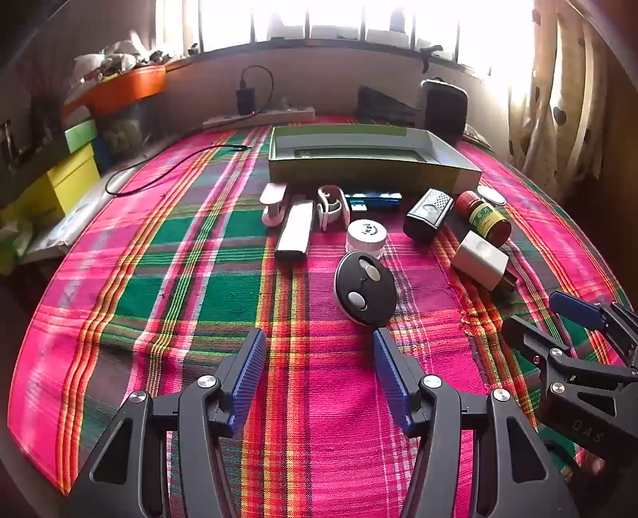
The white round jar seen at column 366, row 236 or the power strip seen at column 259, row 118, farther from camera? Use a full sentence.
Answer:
Out of the white round jar seen at column 366, row 236 and the power strip seen at column 259, row 118, the one further from the camera is the power strip.
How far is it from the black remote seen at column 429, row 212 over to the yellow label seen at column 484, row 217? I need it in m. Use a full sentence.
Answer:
From the black remote seen at column 429, row 212 to the yellow label seen at column 484, row 217 it is 0.055 m.
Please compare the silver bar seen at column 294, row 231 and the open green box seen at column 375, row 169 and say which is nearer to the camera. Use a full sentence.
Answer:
Between the silver bar seen at column 294, row 231 and the open green box seen at column 375, row 169, the lens is nearest to the silver bar.
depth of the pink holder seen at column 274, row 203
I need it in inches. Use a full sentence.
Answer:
In this image, the depth of the pink holder seen at column 274, row 203 is roughly 6.9 in.
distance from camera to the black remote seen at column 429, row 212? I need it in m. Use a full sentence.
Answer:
Seen from the camera, the black remote seen at column 429, row 212 lies at a depth of 0.172 m.
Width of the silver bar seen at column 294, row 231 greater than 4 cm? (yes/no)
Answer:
No.
